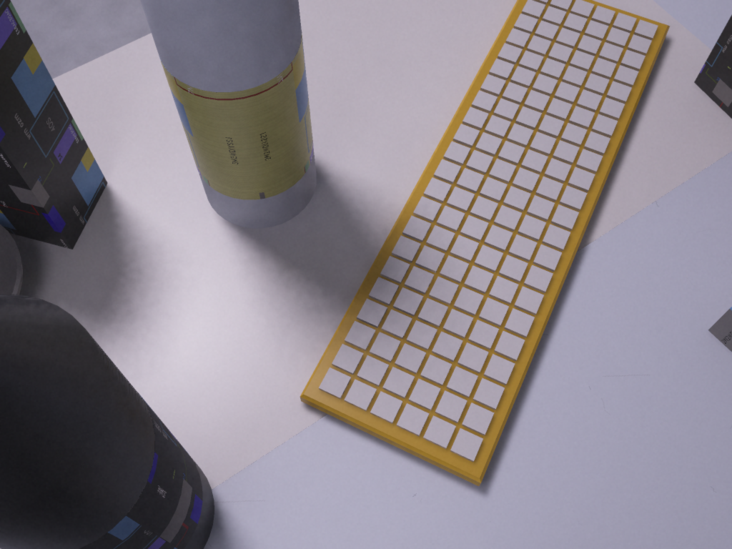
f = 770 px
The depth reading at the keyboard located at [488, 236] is 56.3 cm.
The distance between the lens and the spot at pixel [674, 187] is 60.2 cm.
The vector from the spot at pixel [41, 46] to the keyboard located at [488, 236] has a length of 139.6 cm.
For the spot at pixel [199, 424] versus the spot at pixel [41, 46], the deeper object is the spot at pixel [41, 46].
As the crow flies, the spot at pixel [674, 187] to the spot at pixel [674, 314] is 11.0 cm.
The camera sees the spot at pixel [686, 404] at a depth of 52.2 cm.
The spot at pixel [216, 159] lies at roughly 51.2 cm from the camera.
